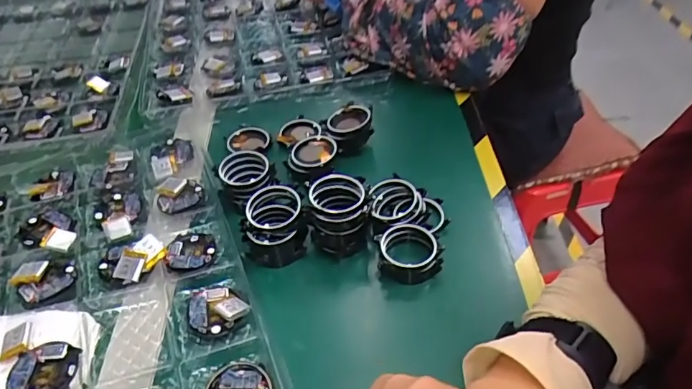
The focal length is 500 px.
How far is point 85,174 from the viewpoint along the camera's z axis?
0.501 metres

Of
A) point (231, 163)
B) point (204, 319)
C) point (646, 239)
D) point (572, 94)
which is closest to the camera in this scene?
point (646, 239)

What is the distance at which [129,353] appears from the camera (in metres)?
0.356

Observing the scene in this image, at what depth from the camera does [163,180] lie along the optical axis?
1.611 feet

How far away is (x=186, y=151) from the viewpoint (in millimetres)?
512

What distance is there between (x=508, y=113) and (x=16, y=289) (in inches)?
25.34

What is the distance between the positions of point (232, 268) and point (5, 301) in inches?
6.63

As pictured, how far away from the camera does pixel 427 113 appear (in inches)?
23.52

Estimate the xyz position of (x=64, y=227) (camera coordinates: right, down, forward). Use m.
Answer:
(-0.248, 0.029, 0.436)

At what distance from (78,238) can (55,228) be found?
29 millimetres

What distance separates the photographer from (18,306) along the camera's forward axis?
0.374 metres

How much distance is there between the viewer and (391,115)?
59.3cm

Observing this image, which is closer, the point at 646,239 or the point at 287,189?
the point at 646,239

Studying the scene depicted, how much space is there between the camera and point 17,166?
0.515 meters

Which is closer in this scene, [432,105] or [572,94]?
[432,105]

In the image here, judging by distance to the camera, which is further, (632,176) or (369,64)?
(369,64)

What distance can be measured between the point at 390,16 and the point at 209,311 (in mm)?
417

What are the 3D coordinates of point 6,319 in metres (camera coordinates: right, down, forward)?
(-0.244, 0.089, 0.356)

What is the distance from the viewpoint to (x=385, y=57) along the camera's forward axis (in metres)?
0.605

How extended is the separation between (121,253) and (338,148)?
22.1 centimetres

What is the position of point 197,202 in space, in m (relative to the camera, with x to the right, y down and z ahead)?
(-0.138, 0.008, 0.461)

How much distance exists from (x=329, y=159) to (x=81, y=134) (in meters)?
0.289

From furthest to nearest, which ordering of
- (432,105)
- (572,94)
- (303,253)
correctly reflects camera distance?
(572,94) > (432,105) > (303,253)
